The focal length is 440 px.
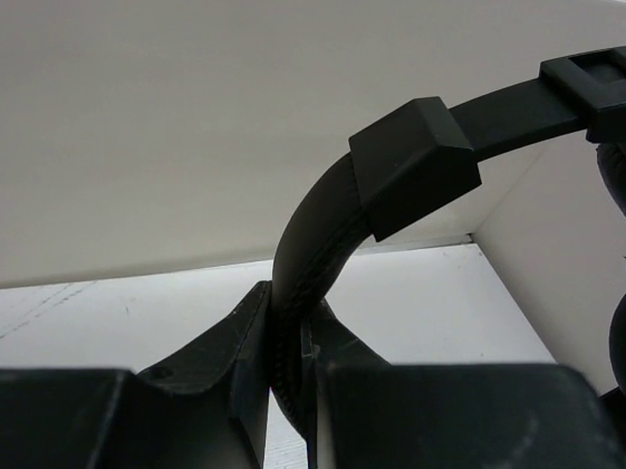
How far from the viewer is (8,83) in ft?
1.479

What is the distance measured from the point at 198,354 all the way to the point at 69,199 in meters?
0.601

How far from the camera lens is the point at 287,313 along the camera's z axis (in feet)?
0.364

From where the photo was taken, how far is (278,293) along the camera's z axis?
0.114 metres

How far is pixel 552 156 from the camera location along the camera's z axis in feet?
2.992

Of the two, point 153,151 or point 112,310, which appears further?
point 112,310

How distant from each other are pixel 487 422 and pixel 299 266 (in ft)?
0.246

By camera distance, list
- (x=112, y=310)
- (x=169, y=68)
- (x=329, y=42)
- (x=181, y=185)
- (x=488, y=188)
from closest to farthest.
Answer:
(x=169, y=68) < (x=329, y=42) < (x=181, y=185) < (x=112, y=310) < (x=488, y=188)

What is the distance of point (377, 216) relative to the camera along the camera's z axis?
95mm

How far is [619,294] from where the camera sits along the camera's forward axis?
2.679 feet

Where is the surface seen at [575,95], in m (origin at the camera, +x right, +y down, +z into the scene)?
(0.055, -0.029, 0.091)

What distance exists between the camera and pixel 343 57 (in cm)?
57.5

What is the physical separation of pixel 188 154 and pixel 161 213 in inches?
4.83

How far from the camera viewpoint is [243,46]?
0.513 m

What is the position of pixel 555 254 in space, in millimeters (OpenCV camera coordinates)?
(518, 42, 927)

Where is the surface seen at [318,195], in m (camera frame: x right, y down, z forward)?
(0.001, -0.010, 0.109)

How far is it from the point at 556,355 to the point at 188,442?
1.074m

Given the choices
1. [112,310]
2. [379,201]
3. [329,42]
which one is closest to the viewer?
[379,201]

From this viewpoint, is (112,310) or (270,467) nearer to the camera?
(270,467)

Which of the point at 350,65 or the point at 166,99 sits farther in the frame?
the point at 350,65

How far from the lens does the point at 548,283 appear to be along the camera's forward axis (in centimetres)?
94.6

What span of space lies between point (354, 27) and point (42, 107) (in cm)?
37.7

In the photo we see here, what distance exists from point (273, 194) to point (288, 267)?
63.3cm
